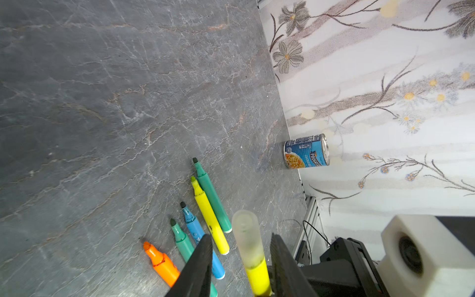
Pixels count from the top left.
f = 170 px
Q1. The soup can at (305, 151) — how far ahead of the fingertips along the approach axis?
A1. ~33.5 centimeters

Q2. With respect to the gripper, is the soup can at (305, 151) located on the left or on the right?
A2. right

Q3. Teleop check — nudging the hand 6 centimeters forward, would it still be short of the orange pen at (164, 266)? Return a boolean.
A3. false

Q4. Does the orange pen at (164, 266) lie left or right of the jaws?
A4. left

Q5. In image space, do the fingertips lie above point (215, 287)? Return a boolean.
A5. true

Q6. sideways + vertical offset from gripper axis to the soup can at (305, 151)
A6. right: 17.6 centimeters and down: 12.4 centimeters

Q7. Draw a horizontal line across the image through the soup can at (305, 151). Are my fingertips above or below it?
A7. below

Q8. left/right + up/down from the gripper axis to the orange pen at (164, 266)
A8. left: 8.1 centimeters and down: 9.5 centimeters

